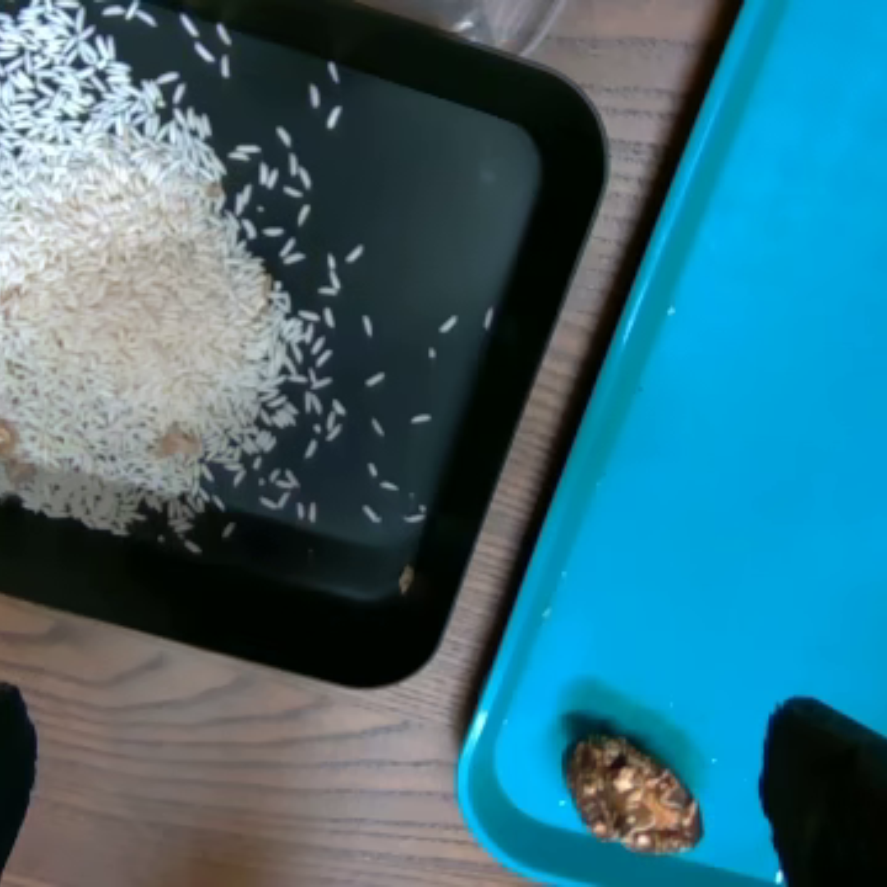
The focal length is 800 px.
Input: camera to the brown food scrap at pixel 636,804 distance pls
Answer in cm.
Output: 27.6 cm
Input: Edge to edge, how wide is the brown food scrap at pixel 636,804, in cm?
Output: 3.1 cm
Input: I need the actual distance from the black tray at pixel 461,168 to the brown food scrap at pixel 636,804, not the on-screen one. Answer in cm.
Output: 22.0 cm
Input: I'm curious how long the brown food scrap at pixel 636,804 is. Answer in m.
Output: 0.055 m
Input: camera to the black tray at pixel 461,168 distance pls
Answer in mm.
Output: 240 mm
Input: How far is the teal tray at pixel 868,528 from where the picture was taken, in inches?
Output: 10.8 in
